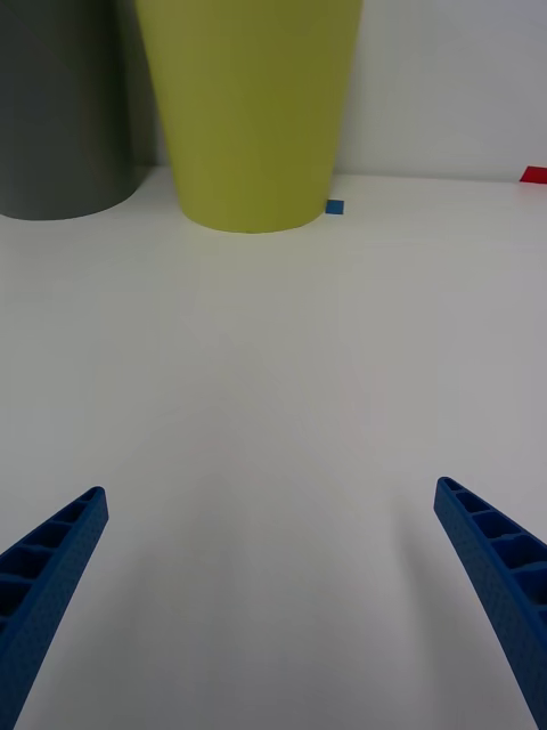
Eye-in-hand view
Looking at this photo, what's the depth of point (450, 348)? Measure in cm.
I'd estimate 30.3 cm.

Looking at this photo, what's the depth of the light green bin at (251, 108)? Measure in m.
Maybe 0.356 m.

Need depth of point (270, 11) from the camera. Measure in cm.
Maybe 31.0 cm.

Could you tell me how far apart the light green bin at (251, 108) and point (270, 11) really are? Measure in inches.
Roughly 2.5 in.

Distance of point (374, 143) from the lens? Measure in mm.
Estimated at 529 mm.

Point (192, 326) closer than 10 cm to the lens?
No

